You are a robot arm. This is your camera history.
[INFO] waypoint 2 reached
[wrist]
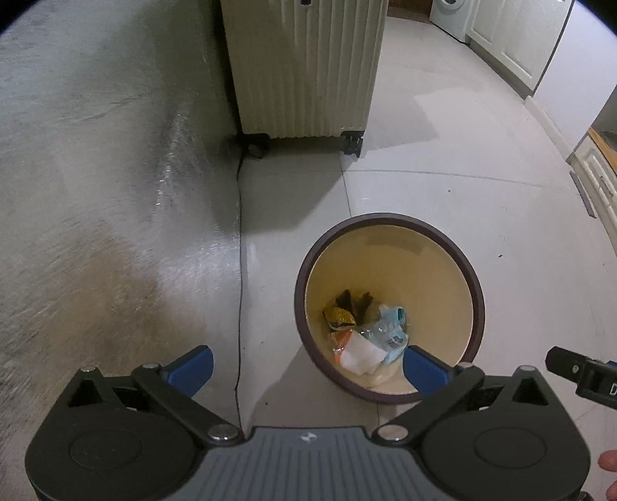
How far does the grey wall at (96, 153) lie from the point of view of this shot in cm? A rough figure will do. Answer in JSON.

{"result_cm": 15}

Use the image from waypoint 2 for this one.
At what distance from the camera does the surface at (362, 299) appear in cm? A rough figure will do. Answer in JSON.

{"result_cm": 57}

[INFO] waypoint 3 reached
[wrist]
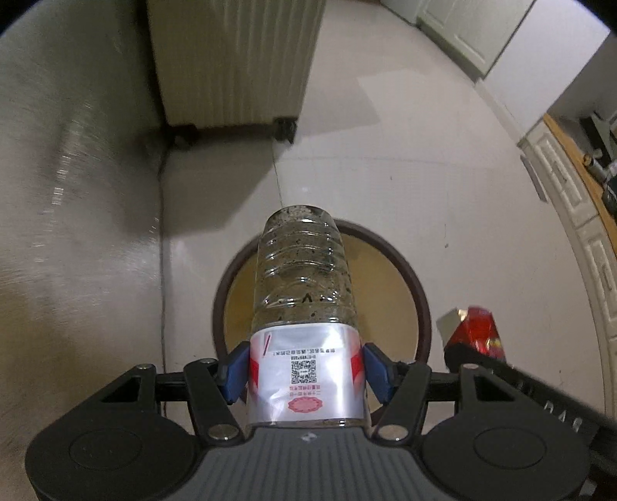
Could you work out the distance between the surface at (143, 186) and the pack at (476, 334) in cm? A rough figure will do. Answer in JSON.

{"result_cm": 55}

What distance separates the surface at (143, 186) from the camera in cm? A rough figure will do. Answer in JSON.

{"result_cm": 45}

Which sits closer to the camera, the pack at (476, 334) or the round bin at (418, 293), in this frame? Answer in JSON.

{"result": "pack"}

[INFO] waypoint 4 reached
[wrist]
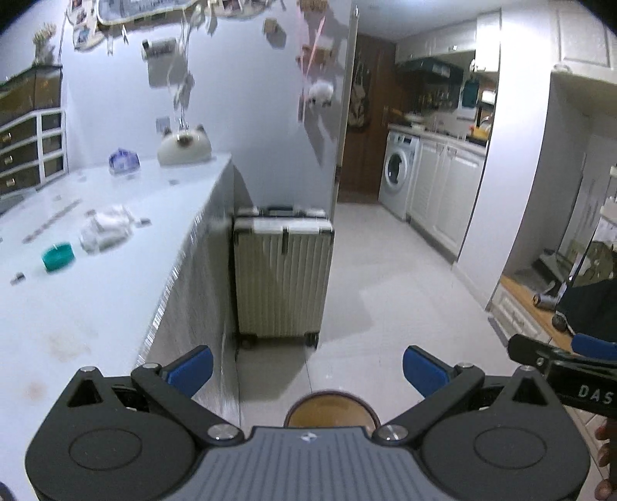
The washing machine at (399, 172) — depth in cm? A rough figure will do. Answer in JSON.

{"result_cm": 258}

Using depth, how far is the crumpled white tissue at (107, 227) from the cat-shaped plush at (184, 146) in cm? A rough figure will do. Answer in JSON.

{"result_cm": 54}

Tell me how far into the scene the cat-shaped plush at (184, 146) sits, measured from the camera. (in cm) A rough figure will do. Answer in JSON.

{"result_cm": 74}

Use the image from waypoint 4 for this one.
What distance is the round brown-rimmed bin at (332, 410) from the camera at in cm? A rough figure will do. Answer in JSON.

{"result_cm": 78}

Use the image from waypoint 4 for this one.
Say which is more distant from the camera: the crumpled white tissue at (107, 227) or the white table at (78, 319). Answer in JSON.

{"result": "crumpled white tissue"}

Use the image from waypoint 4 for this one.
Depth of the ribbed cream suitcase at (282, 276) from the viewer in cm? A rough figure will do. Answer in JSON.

{"result_cm": 103}

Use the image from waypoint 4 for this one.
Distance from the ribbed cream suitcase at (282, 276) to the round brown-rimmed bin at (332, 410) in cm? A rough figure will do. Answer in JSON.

{"result_cm": 49}

